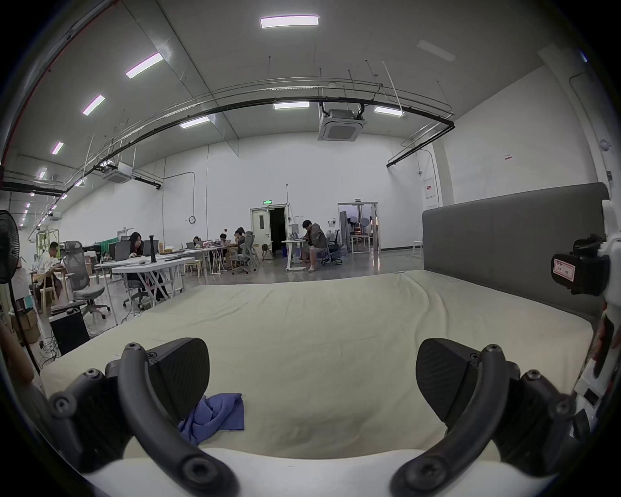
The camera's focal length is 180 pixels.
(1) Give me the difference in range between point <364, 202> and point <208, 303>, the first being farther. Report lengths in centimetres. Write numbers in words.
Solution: Six hundred twenty-four centimetres.
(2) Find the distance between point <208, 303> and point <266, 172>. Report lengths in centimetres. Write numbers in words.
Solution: Six hundred eighty-eight centimetres.
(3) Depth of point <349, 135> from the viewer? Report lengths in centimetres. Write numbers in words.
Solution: Three hundred ninety-five centimetres.
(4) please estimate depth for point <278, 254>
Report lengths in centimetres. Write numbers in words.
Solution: Seven hundred fifty-three centimetres.
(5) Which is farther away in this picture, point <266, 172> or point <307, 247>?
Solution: Point <266, 172>.
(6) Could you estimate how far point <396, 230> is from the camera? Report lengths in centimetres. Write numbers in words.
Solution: Seven hundred thirty-six centimetres.
